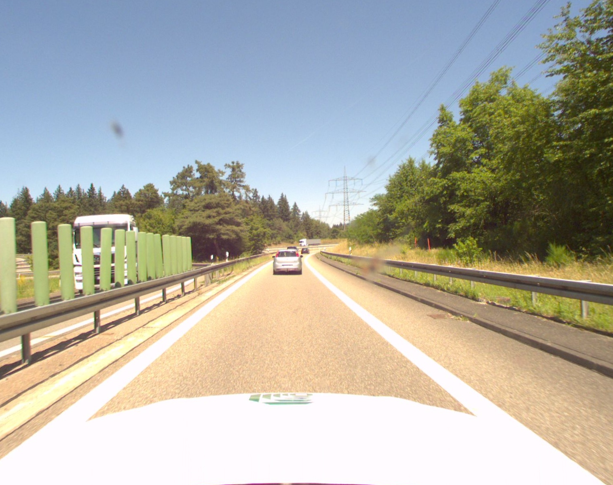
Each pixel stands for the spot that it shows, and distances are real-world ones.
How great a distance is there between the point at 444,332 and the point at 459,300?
10.6 ft

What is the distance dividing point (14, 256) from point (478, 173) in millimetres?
26983

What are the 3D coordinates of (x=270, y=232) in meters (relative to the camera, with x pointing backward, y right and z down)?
(-69.89, -6.81, -1.78)

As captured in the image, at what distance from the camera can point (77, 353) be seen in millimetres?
5470

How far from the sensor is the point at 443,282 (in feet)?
42.2

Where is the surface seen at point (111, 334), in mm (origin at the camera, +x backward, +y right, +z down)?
(-6710, -3503, 1613)

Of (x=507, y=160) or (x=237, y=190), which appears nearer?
(x=507, y=160)

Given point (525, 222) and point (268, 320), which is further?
point (525, 222)

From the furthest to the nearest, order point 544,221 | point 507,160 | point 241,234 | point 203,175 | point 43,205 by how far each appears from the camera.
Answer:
point 43,205 → point 203,175 → point 241,234 → point 544,221 → point 507,160

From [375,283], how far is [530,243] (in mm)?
10982

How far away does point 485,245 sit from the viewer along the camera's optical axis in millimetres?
24148

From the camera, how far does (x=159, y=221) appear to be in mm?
50708

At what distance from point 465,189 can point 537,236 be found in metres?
8.27

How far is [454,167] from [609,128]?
14395mm

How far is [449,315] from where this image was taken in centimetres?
867

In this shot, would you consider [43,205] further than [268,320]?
Yes

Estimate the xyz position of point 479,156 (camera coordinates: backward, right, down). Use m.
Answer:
(-28.92, 12.05, -6.01)

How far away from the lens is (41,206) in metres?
70.2

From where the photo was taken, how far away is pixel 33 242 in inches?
209

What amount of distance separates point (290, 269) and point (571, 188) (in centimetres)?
1281

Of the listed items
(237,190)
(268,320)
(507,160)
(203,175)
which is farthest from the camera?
(237,190)

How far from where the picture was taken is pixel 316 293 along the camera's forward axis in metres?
12.9

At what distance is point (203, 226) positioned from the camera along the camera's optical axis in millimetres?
45158
